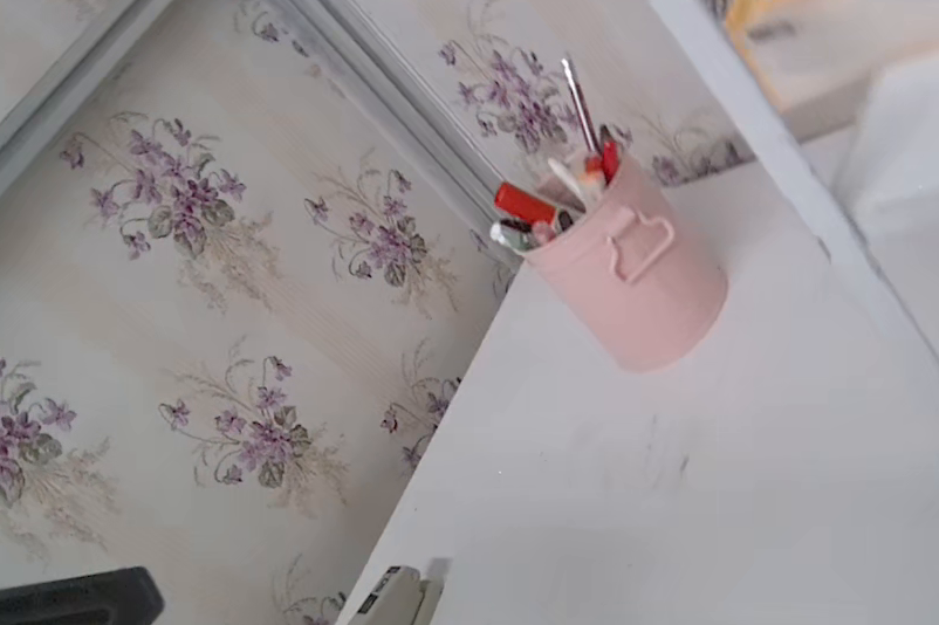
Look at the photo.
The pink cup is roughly 109 mm across.
